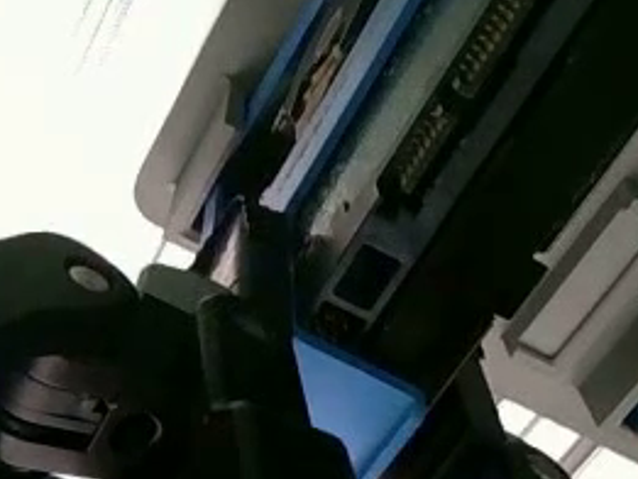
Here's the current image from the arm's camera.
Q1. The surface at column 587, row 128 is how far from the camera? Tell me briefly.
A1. In camera coordinates, the surface at column 587, row 128 has a depth of 112 millimeters.

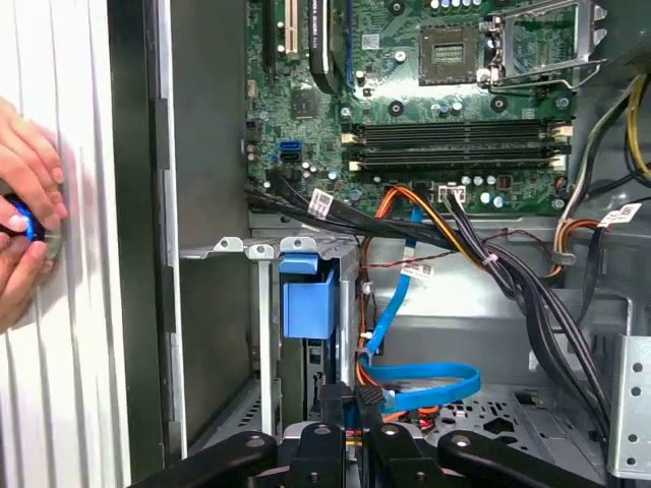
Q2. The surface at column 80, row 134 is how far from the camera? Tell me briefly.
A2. In camera coordinates, the surface at column 80, row 134 has a depth of 380 millimeters.

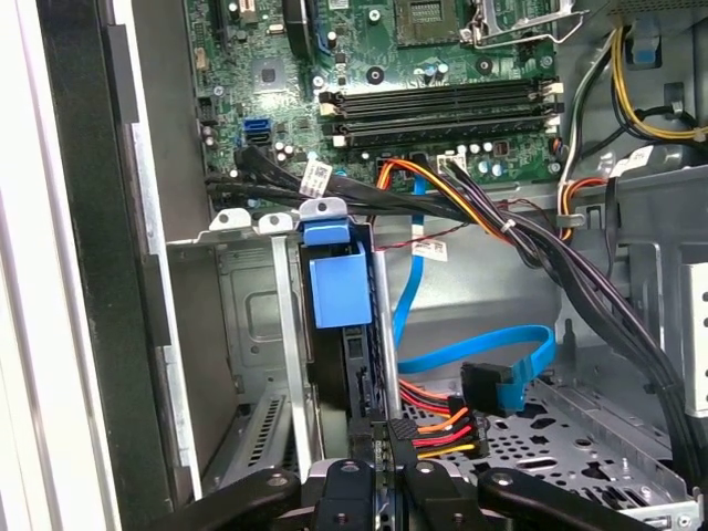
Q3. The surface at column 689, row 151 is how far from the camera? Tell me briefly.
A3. In camera coordinates, the surface at column 689, row 151 has a depth of 299 millimeters.

